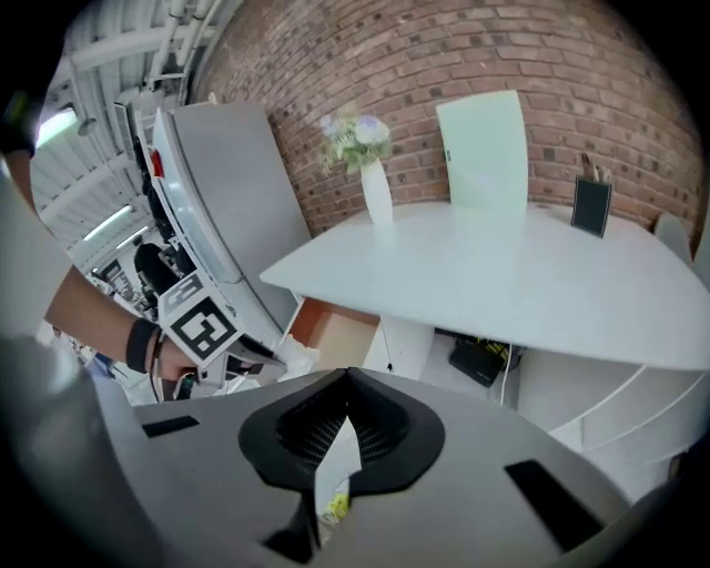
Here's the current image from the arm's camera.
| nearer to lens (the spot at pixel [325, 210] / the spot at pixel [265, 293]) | the spot at pixel [265, 293] |
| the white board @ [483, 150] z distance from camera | 32 cm |
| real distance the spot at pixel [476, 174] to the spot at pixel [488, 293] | 45 cm |
